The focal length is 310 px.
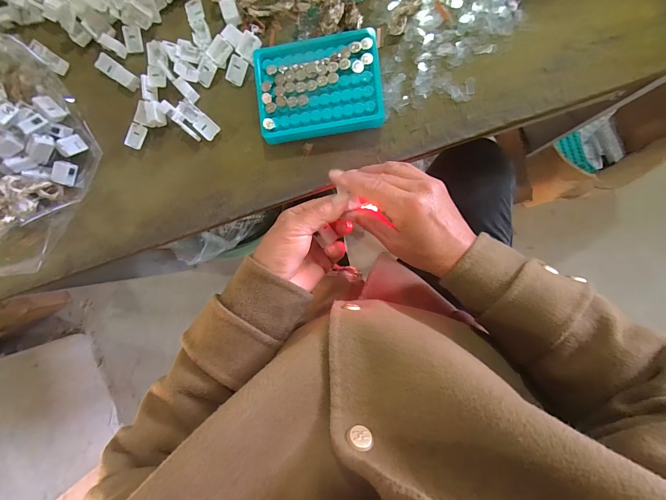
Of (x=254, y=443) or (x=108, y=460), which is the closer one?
(x=254, y=443)

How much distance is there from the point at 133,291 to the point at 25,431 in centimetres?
46.2

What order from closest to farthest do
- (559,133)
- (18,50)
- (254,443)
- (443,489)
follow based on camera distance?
(443,489)
(254,443)
(18,50)
(559,133)

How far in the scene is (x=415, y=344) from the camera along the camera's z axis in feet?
0.690

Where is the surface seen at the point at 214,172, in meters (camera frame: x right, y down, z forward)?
(-0.138, -0.090, 0.365)

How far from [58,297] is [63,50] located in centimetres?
105.6

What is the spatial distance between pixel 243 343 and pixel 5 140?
1.123 feet

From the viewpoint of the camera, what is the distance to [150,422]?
26.6 cm

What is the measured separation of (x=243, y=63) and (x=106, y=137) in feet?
0.612

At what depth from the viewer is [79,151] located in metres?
0.371

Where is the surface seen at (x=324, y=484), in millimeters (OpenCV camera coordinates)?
(-5, 131, 176)

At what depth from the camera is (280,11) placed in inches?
13.67

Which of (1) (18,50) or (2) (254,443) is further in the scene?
(1) (18,50)

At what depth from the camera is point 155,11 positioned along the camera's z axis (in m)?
0.359

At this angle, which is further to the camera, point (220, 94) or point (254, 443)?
point (220, 94)

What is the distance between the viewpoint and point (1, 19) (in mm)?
378

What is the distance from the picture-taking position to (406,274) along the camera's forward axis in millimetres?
393

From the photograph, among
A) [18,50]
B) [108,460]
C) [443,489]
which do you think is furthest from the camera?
[18,50]

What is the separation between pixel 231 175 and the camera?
0.363 metres

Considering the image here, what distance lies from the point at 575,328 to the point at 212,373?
297 mm

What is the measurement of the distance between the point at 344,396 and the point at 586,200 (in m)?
1.110

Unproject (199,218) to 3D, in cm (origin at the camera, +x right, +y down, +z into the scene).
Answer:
(-15.8, -3.8, 37.1)

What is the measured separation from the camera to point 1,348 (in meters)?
1.078
